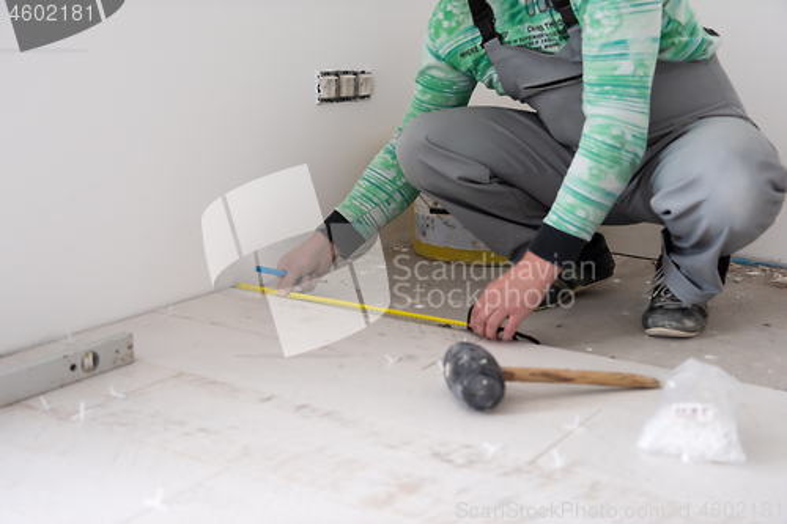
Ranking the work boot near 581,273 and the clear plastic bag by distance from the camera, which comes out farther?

the work boot

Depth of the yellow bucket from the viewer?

around 7.9ft

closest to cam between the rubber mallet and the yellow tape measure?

the rubber mallet

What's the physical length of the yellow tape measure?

around 1.5ft

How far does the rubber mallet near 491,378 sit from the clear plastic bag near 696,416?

around 1.0ft

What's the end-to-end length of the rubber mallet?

around 1.0ft

